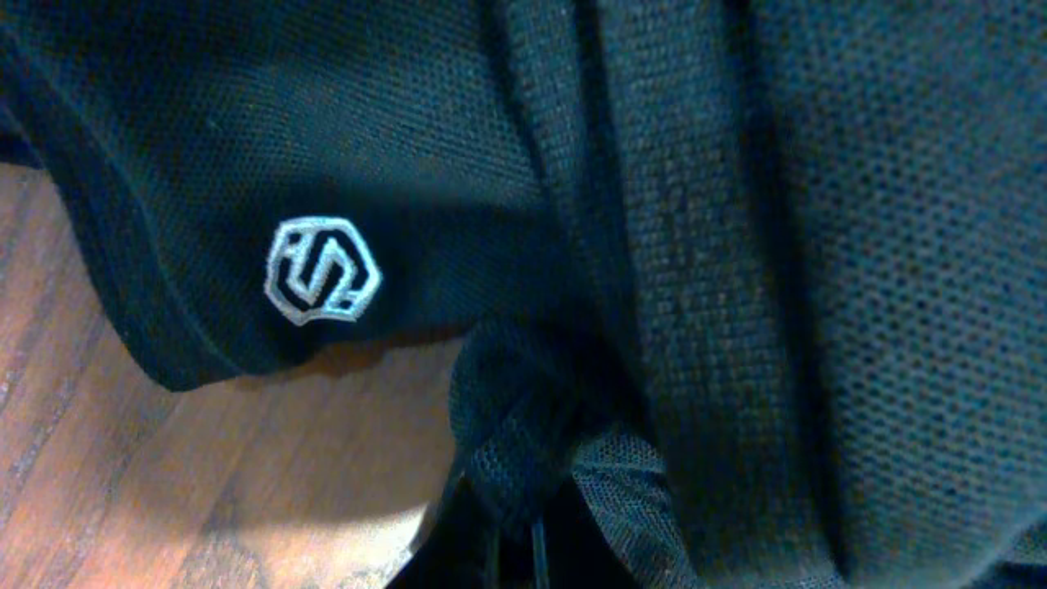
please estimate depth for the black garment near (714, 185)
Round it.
About 6 cm.
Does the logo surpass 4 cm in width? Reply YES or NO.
NO.
